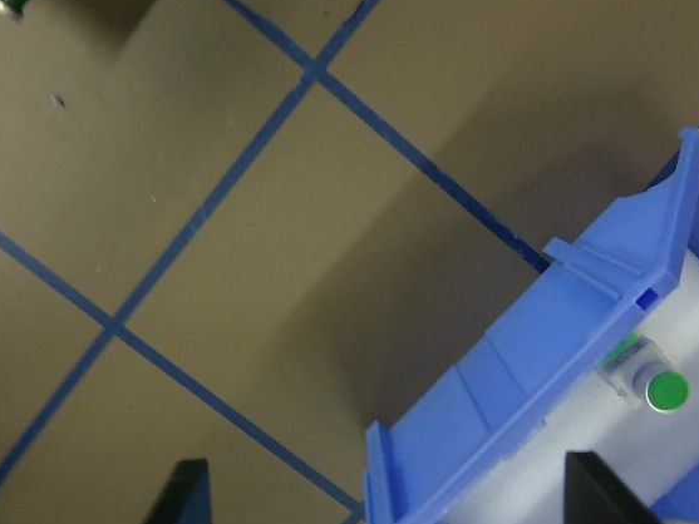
[request] distance from camera to pixel (294, 3)?
[reply] 39.1cm
[request] distance from camera to pixel (472, 95)?
[reply] 40.4cm
[request] How much is the distance from pixel (294, 3) to pixel (377, 346)?
[reply] 25.3cm
[request] I'd like the distance from the camera to pixel (40, 182).
[reply] 41.6cm
[request] Depth to pixel (377, 346), please.
[reply] 44.3cm
[request] What's the depth of pixel (591, 446) in this frame?
[reply] 44.8cm
